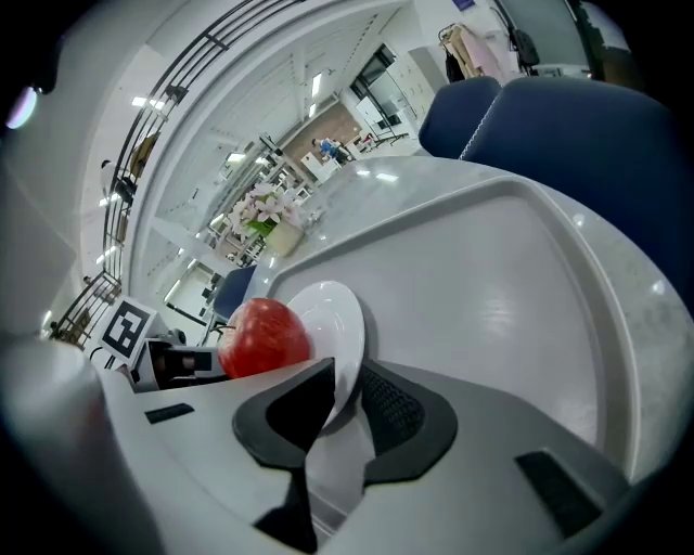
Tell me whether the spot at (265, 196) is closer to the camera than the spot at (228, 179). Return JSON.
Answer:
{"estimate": true}
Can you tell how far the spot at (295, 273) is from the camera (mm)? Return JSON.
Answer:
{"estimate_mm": 291}
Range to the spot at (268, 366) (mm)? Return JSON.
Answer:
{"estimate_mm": 120}
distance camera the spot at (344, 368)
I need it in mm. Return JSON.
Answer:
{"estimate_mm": 116}
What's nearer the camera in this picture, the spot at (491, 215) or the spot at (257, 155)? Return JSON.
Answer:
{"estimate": "spot at (491, 215)"}
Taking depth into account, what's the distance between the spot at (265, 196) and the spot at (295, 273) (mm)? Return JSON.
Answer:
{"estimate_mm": 242}
